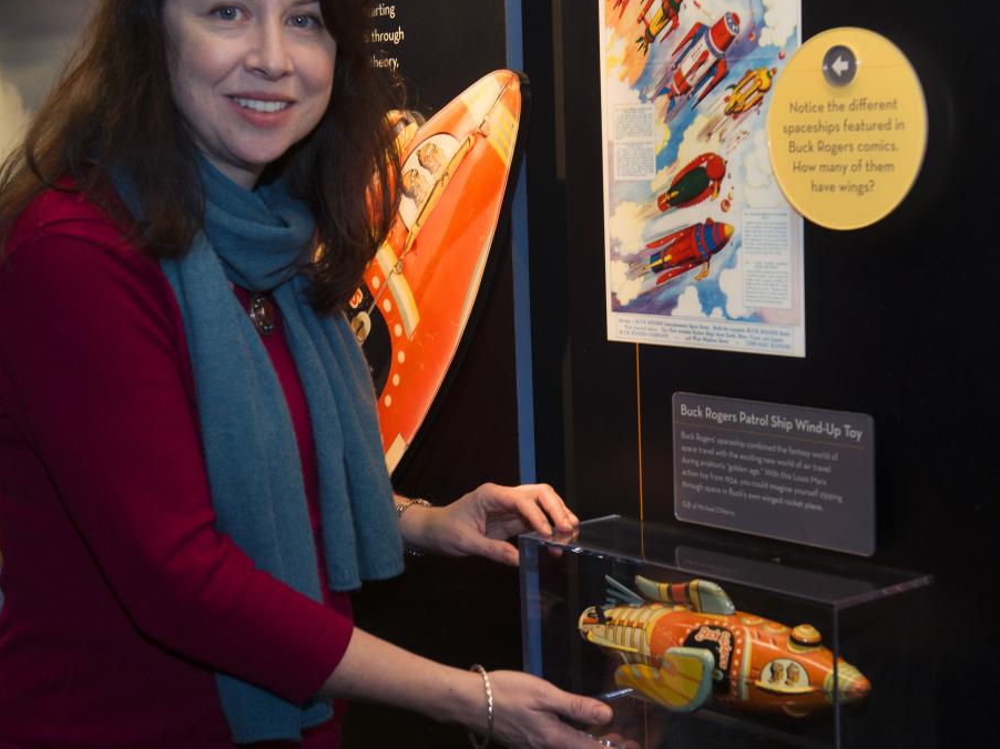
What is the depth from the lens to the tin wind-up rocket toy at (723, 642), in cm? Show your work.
Edges: (581, 637), (835, 653)
Real size across the line of sight ≈ 30.2 cm
Size in pixels = √((835 − 581)² + (653 − 637)²) = 255 px
Focal length ≈ 1340 px
Distance from the camera = focal length × real size ÷ size in pixels = 1340 × 30.2 ÷ 255 = 158.7 cm
